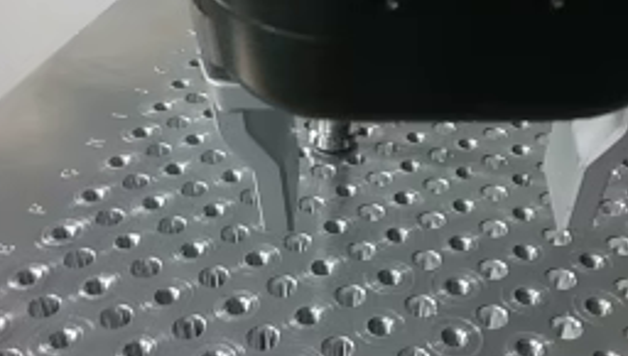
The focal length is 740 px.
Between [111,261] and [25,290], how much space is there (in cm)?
2.4

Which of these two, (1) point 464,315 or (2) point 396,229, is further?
(2) point 396,229

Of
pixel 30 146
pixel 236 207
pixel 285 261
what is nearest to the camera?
pixel 285 261

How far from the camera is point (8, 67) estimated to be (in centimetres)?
145.8

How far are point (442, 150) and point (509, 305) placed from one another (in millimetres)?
82

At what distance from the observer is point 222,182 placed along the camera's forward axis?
257 mm

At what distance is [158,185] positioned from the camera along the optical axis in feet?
0.83

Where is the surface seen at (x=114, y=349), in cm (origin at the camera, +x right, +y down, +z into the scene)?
(-5.1, 4.4, 19.6)

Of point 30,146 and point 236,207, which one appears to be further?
point 30,146

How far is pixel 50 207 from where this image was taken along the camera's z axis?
9.64 inches

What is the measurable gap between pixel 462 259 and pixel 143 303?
9.3cm

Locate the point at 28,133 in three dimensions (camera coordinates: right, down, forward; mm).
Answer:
(-104, -16, 281)

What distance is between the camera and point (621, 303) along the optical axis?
0.685 feet

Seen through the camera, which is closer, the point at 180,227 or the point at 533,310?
the point at 533,310

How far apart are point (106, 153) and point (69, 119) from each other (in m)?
0.03

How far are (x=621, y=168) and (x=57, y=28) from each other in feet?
4.23

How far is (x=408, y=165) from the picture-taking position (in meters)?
0.27

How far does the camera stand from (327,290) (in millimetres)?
213

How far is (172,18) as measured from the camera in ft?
1.21

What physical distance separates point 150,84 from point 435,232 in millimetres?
143

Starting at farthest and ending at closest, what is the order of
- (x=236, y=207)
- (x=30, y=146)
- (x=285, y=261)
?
(x=30, y=146) > (x=236, y=207) > (x=285, y=261)

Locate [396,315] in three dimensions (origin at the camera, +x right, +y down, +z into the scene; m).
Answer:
(0.023, 0.038, 0.205)

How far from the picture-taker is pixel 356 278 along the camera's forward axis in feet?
0.71
